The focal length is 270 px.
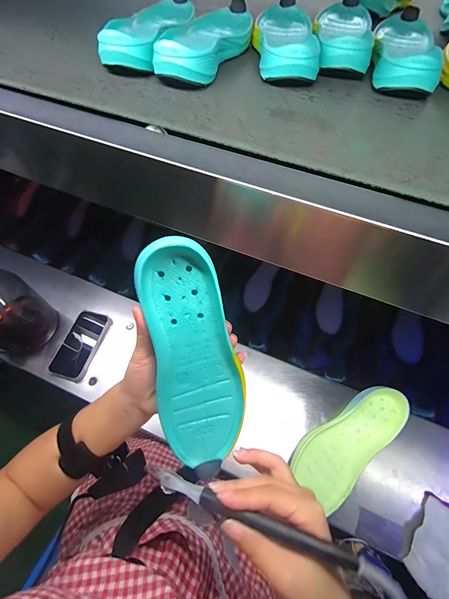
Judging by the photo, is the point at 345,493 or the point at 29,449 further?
the point at 345,493

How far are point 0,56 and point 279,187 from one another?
18.27 inches

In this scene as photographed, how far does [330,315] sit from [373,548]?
17.24 inches

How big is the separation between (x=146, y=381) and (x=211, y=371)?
6.4cm

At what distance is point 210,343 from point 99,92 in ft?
1.11

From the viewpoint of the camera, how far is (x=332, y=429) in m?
0.51

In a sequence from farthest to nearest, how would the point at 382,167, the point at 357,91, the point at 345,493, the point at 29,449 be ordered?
1. the point at 345,493
2. the point at 357,91
3. the point at 29,449
4. the point at 382,167

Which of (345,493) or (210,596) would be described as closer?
(210,596)

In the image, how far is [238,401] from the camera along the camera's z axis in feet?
0.92

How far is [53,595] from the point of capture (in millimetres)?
231

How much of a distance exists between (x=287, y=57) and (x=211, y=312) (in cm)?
31.7

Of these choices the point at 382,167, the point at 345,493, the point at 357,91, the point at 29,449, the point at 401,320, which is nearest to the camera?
the point at 382,167

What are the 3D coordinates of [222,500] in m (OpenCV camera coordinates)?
(-0.002, 0.162, 0.218)

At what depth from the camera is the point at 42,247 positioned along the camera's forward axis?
814mm

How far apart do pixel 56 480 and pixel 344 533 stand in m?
0.47

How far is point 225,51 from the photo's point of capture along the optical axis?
374 mm

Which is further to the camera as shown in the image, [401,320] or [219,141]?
[401,320]

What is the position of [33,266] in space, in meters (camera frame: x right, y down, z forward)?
(-0.492, -0.086, 0.695)

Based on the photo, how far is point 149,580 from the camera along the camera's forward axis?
28.3 centimetres

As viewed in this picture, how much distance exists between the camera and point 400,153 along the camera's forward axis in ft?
0.95

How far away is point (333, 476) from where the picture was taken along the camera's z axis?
47.4 centimetres

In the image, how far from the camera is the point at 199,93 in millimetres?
344

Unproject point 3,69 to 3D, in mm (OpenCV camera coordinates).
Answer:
(-301, -313, 368)
